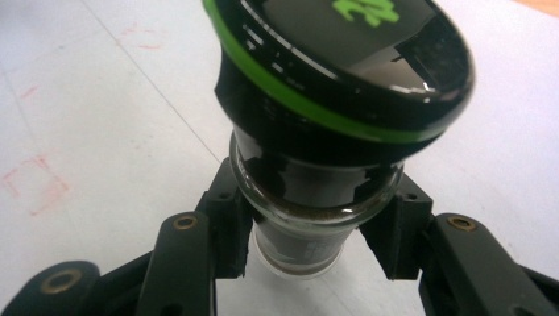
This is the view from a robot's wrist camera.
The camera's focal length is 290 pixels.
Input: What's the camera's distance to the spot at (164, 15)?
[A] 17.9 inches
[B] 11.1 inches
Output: B
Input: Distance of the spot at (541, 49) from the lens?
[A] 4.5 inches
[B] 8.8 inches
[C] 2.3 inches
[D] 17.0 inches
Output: B
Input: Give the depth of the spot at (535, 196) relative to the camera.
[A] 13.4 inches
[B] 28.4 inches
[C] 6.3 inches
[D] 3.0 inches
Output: C
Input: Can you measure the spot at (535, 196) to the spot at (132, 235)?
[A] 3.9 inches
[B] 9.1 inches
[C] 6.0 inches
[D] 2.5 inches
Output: B
